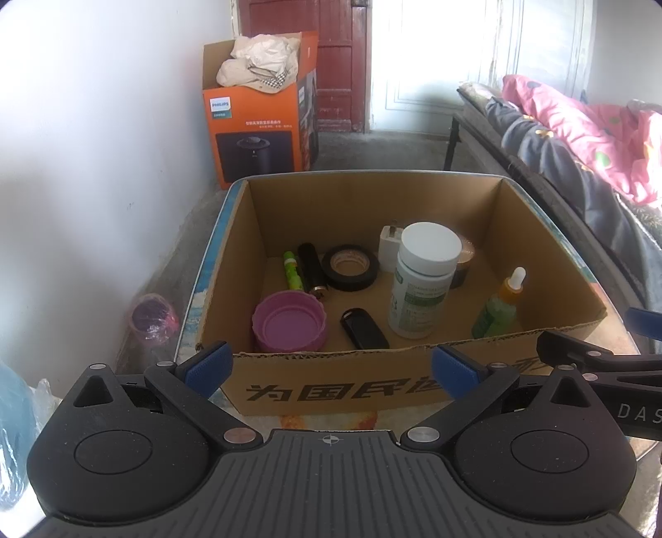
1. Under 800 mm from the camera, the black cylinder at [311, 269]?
Yes.
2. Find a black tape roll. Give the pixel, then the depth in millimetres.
[351, 267], 355 mm
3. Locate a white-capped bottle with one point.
[424, 285]
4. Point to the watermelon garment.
I don't see the watermelon garment anywhere in the frame.
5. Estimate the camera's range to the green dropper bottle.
About 249 mm.
